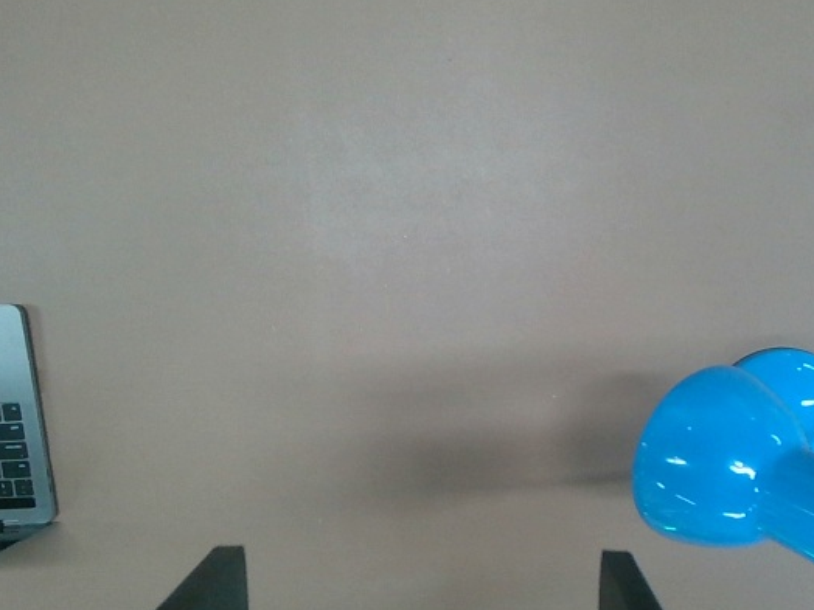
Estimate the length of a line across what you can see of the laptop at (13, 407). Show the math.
True size ≈ 22.8 cm
Endpoints: (13, 306), (13, 542)
Size in pixels = 542 - 306 = 236 px
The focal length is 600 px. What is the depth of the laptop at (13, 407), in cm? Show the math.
Depth = focal length * true size / size in pixels = 600 * 22.8 / 236 = 58.0 cm
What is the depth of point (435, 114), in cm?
53.1
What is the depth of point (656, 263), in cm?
55.3
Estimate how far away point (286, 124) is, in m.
0.531
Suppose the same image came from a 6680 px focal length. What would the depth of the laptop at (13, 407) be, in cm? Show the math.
Depth = focal length * true size / size in pixels = 6680 * 22.8 / 236 = 645.4 cm
